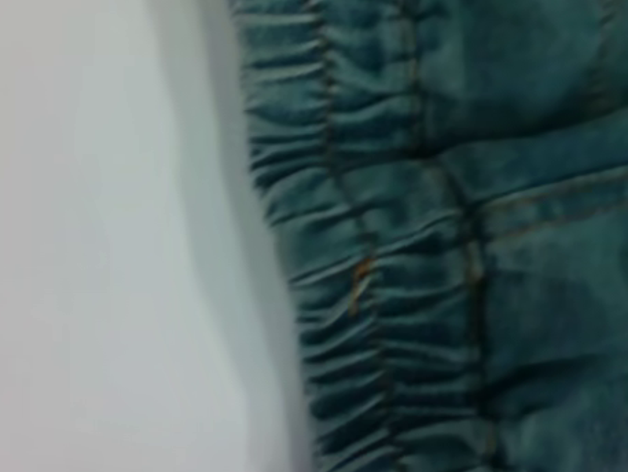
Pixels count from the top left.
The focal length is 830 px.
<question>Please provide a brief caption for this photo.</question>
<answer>Close-up of a gathered, stitched garment edge</answer>
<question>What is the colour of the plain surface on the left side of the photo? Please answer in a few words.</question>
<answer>Pale grey or off-white</answer>
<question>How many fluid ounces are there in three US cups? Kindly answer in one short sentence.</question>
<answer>Three US cups contain 24 US fluid ounces.</answer>
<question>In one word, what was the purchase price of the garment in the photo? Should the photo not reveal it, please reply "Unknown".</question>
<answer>Unknown</answer>
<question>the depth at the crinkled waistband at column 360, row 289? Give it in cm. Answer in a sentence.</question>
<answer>Its depth is about 18.7 cm.</answer>
